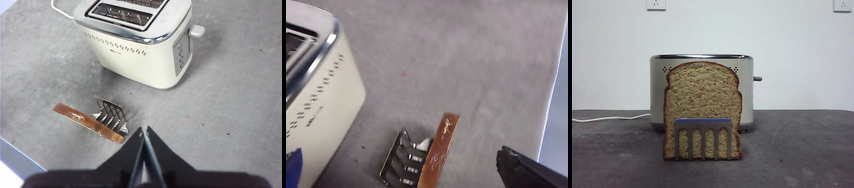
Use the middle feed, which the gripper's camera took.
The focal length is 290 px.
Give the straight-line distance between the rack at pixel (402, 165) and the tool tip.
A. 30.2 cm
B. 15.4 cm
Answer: A.
